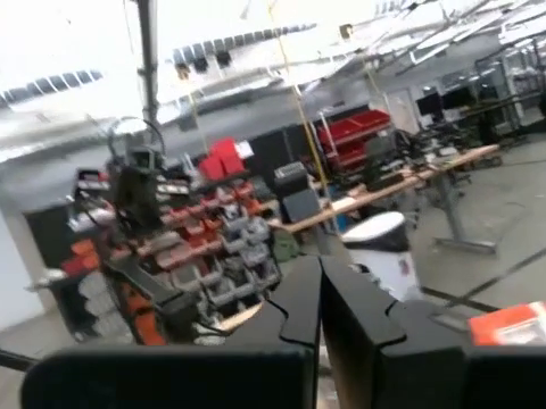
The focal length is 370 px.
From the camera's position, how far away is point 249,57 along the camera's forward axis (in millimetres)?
4857

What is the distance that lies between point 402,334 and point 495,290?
264.0cm

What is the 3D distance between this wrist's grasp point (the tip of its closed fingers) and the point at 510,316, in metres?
0.29

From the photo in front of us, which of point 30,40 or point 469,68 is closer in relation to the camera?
point 30,40

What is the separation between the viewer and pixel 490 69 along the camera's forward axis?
505.8 centimetres

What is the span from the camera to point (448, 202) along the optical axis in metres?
3.11

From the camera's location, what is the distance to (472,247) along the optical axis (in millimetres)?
2997

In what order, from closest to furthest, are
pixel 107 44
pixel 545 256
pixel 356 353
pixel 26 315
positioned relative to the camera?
pixel 356 353
pixel 545 256
pixel 107 44
pixel 26 315

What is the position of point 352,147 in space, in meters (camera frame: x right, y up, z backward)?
(1.108, 0.802, -5.111)

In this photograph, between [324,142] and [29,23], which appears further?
[324,142]

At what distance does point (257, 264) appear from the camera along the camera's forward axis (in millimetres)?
2513

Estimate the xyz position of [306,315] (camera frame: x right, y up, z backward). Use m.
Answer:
(0.006, -0.021, -0.068)

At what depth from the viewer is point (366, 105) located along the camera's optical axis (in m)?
5.14

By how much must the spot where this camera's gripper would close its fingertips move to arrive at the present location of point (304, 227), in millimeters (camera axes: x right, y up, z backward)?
(205, -141, -2422)

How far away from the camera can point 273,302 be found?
0.238ft

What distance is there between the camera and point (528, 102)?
16.377ft

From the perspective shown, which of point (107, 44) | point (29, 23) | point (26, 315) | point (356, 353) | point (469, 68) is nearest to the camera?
point (356, 353)

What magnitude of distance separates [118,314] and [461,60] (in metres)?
5.30

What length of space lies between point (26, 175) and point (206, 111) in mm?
2360

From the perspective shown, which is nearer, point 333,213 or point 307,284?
point 307,284

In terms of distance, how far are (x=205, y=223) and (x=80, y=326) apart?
241.1cm

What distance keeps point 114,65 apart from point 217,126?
1.41 m

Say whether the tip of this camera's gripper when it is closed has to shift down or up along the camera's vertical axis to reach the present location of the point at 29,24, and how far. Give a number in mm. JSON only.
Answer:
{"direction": "up", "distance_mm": 1624}

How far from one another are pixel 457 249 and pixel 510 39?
145.90 inches

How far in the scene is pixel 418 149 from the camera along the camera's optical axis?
10.721 ft

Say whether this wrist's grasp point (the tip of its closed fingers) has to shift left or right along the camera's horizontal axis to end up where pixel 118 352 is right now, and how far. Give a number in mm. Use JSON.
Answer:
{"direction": "left", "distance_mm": 28}

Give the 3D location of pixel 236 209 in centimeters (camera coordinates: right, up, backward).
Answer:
(-24.7, -3.5, -249.1)
